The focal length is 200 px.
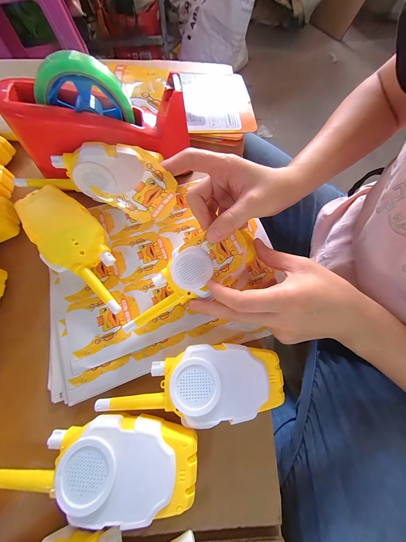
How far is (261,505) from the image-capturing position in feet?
0.578

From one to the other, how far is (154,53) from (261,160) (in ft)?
4.120

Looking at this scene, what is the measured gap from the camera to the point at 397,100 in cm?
23.1

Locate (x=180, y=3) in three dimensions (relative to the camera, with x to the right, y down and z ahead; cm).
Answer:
(-11.4, -137.7, 101.3)

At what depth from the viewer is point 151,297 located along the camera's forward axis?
8.88 inches

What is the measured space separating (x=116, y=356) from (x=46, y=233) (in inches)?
5.80

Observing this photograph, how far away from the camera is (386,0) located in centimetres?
121.3

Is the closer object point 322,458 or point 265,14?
point 322,458

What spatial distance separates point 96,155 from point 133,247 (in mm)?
106

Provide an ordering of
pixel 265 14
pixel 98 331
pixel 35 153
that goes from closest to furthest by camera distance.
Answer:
pixel 98 331 < pixel 35 153 < pixel 265 14

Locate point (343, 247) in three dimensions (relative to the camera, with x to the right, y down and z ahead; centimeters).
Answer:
(21.4, -3.6, 30.0)

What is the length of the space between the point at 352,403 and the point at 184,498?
0.231m

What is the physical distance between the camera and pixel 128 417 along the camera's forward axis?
0.580 ft

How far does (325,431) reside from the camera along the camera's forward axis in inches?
9.60

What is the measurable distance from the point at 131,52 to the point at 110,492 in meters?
1.632

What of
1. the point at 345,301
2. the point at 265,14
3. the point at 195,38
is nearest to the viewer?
the point at 345,301

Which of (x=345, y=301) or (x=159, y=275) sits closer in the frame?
(x=345, y=301)

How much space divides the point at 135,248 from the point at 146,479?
0.700 feet

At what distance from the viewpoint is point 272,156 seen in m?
0.361

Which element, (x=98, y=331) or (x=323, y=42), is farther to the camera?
(x=323, y=42)

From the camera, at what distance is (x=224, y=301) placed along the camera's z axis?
0.178 m

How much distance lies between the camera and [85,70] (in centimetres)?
19.1

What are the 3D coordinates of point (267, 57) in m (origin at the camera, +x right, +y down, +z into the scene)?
(0.376, -1.239, 1.144)
